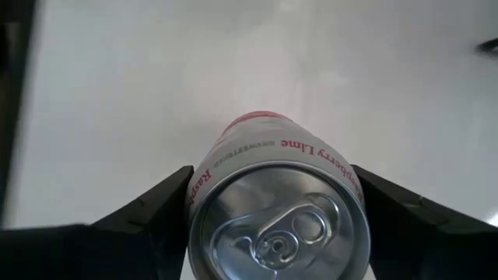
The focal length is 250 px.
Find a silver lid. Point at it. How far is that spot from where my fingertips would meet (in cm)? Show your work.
Where the fingertips would meet: pixel (273, 182), depth: about 10.9 cm
Silver lid: pixel (277, 225), depth: about 7.2 cm
Ahead = object depth - fingertip depth = 7.2 - 10.9 = -3.7 cm
Right of the fingertips: about -0.2 cm
Down from the fingertips: about 0.6 cm
Straight-line distance = sqrt(ahead^2 + right^2 + down^2) = sqrt((-3.7)^2 + (-0.2)^2 + 0.6^2) = 3.8 cm
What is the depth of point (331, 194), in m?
0.073
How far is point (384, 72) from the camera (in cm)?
31.0
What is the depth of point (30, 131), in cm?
24.6
